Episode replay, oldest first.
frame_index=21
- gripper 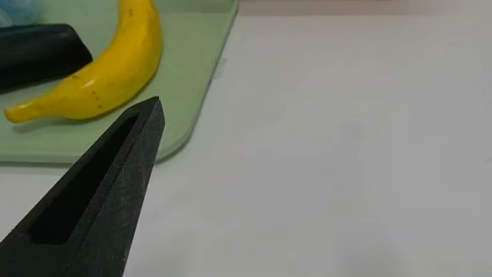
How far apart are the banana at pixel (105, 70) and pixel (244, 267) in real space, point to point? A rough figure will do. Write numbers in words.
Eighteen centimetres
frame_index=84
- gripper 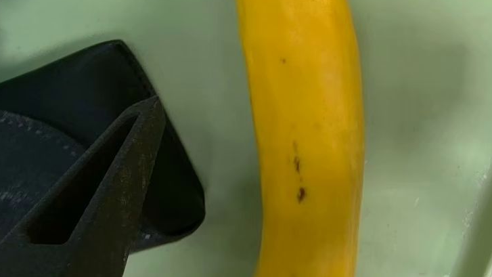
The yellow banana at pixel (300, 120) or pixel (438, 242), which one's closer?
The yellow banana at pixel (300, 120)
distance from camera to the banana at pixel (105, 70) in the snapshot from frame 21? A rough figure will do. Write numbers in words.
Thirty-two centimetres
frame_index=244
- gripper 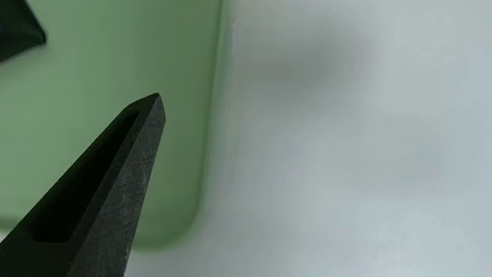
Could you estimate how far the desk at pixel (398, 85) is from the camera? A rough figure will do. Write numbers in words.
Twenty-five centimetres
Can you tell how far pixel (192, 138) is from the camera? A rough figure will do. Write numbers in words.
Twenty-seven centimetres
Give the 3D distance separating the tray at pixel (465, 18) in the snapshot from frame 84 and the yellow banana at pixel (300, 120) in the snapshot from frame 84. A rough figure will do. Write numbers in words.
Seven centimetres
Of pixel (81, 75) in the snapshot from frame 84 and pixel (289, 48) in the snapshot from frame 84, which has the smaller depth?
Pixel (289, 48) in the snapshot from frame 84
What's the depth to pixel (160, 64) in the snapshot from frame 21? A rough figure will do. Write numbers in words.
Thirty-eight centimetres
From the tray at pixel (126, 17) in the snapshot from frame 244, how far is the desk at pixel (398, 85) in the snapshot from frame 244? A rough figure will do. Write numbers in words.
Seventeen centimetres
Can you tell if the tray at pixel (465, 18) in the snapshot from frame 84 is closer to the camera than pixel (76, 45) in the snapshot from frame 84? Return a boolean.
True
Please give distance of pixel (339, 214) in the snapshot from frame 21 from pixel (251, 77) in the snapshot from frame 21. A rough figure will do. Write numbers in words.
Fifteen centimetres
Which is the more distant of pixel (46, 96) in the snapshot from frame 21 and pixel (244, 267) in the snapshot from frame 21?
Pixel (46, 96) in the snapshot from frame 21
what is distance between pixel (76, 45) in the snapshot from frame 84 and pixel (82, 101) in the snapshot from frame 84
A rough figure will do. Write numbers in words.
Three centimetres
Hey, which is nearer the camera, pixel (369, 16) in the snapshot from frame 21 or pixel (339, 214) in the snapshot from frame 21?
Pixel (339, 214) in the snapshot from frame 21
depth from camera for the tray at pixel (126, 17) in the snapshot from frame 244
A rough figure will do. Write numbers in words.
Twenty-seven centimetres
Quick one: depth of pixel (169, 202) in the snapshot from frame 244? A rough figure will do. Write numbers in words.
Twenty-seven centimetres
